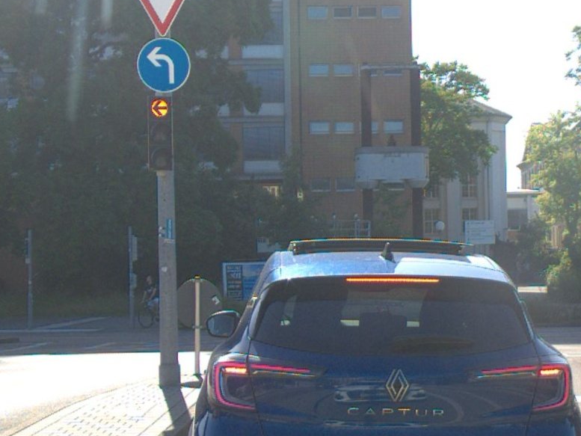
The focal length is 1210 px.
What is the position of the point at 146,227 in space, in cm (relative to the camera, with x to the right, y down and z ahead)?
(-628, 41, 5357)

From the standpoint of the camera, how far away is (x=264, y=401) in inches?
194

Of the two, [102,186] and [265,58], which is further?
[265,58]

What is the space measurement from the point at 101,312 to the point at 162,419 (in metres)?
40.9

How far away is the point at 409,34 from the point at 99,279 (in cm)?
3145

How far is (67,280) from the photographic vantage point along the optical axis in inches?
2513

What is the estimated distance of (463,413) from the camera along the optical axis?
4.80m

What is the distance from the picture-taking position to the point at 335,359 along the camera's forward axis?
4883mm

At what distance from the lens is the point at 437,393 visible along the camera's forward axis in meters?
4.80

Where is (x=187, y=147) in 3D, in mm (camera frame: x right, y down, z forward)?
(-4534, -2978, 54245)

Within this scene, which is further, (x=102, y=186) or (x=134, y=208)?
(x=134, y=208)

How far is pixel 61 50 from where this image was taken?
51384 mm

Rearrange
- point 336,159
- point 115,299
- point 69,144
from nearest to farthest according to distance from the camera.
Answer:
point 69,144
point 115,299
point 336,159

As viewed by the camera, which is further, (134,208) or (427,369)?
(134,208)

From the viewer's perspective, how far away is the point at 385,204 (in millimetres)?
68517

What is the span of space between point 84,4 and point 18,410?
47395 millimetres

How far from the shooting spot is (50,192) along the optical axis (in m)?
51.1

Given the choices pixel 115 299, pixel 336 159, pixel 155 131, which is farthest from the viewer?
pixel 336 159

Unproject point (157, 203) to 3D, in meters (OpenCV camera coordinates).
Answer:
(-5.75, -0.60, 52.96)

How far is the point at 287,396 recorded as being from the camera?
487cm

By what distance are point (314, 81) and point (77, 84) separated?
1227 inches

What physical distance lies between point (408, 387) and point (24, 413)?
857 cm

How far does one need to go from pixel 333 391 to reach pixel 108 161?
4892 centimetres
